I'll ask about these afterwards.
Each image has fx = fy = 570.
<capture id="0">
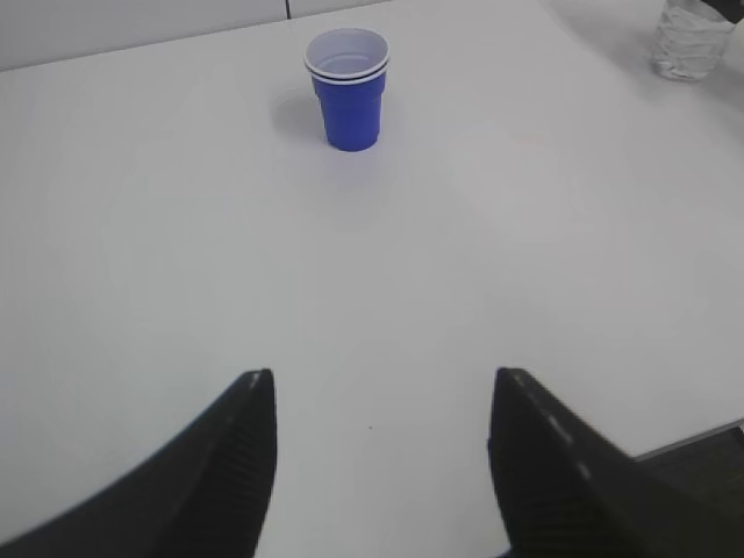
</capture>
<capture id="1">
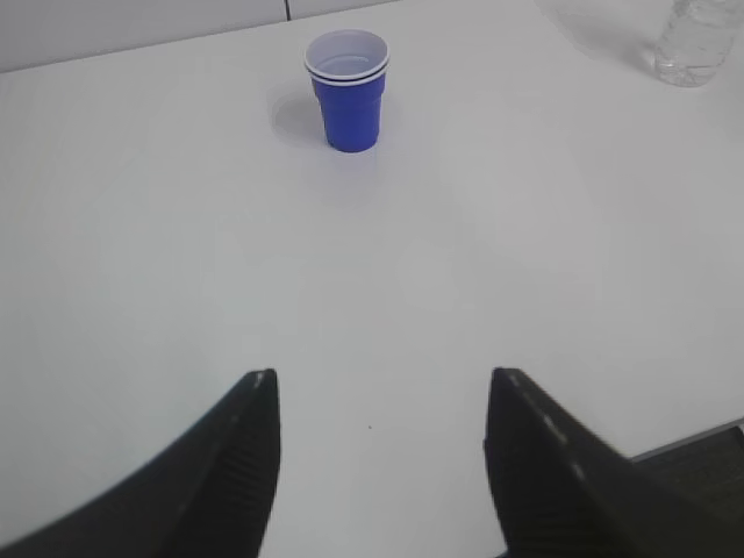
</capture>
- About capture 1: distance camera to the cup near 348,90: 46.9 centimeters.
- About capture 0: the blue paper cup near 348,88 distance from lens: 46.7 centimeters.
